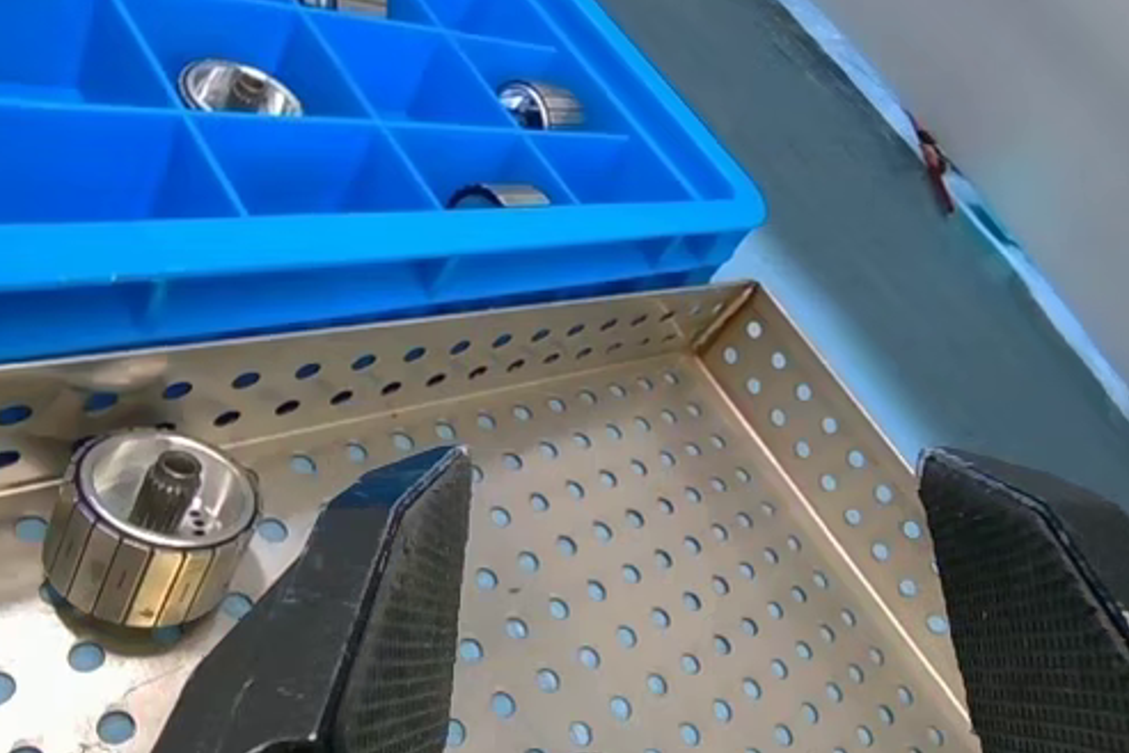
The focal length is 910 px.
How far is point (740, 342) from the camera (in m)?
0.332
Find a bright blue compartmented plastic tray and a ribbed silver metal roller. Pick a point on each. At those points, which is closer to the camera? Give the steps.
Bright blue compartmented plastic tray: pixel (85, 184), depth ≈ 20.5 cm
Ribbed silver metal roller: pixel (156, 513), depth ≈ 16.6 cm
Comparison: 16.6 < 20.5
Answer: ribbed silver metal roller
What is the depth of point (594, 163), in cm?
32.9
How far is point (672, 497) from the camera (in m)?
0.287
